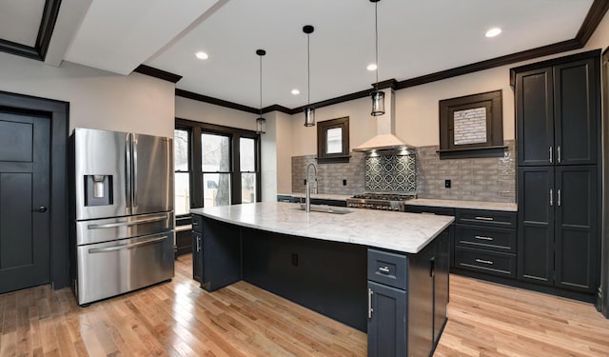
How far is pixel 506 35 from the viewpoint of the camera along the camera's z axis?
2877 mm

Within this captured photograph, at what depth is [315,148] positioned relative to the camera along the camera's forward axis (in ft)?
18.4

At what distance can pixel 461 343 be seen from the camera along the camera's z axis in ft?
6.68

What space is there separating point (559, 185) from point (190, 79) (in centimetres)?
486

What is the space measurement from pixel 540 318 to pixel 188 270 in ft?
12.8

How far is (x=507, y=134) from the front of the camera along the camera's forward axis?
3471mm

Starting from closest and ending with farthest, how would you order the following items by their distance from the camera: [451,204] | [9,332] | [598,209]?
[9,332]
[598,209]
[451,204]

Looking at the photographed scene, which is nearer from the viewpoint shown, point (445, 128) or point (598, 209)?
point (598, 209)

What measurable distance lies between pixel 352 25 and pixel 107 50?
251 centimetres

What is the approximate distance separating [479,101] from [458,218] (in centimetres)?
167

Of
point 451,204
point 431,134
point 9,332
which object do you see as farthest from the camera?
point 431,134

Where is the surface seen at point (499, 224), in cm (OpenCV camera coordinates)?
(226, 53, 308)

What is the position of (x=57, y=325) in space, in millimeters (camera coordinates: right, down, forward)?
(-2135, 1267, 2291)

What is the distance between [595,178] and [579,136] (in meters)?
0.44

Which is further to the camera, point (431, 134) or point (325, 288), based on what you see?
point (431, 134)

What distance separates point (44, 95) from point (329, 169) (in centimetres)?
425

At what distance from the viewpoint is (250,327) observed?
2.25 m

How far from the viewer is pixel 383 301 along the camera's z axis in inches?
60.8

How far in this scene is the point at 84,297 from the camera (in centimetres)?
261

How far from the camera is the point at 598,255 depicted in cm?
260

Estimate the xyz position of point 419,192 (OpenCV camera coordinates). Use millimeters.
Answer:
(1812, 226, 4188)

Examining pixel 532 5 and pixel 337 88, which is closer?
pixel 532 5

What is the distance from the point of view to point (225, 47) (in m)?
3.05
